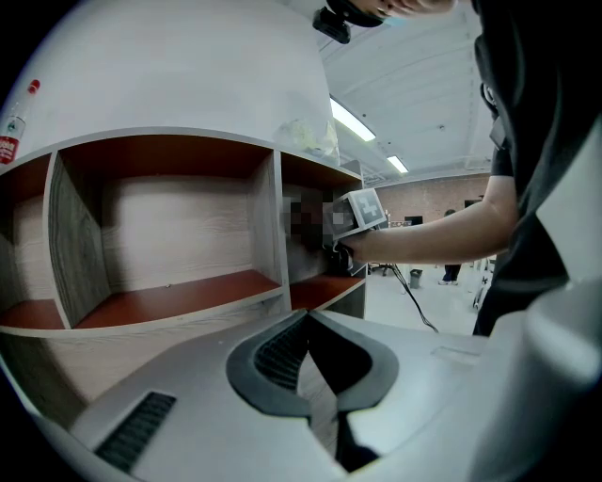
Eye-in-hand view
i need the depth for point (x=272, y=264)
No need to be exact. 23 centimeters
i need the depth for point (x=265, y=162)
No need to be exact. 21 centimeters
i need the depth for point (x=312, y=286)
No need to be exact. 35 centimeters
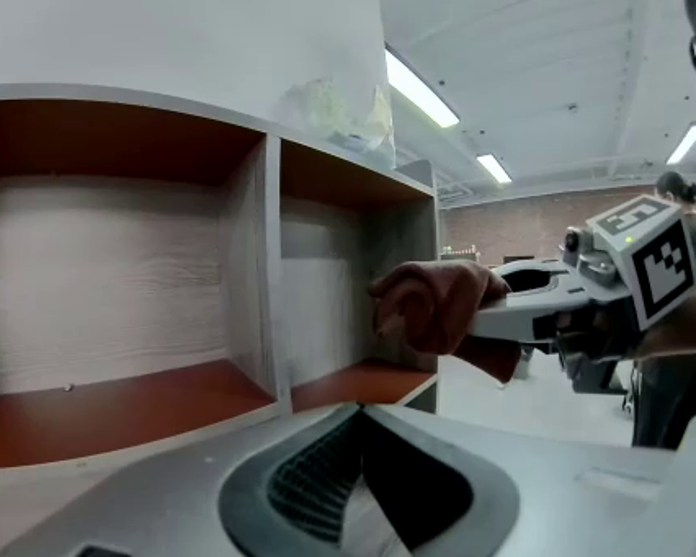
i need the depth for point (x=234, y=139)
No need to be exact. 17 centimeters
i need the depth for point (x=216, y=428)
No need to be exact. 14 centimeters
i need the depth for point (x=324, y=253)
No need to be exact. 37 centimeters
